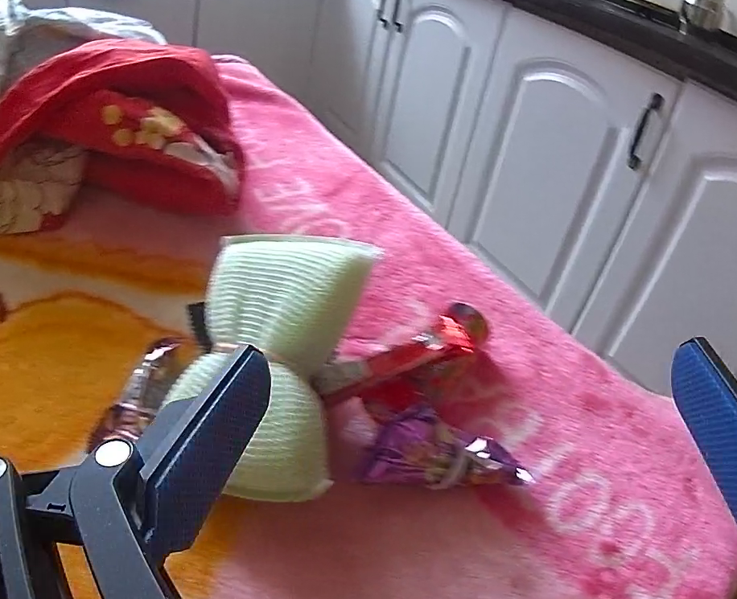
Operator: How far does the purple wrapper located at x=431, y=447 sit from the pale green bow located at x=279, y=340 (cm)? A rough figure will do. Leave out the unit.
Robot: 8
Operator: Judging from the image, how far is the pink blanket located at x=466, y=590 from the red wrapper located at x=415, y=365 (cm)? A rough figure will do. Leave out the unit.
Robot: 11
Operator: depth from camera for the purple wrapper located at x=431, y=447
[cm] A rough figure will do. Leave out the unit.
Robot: 22
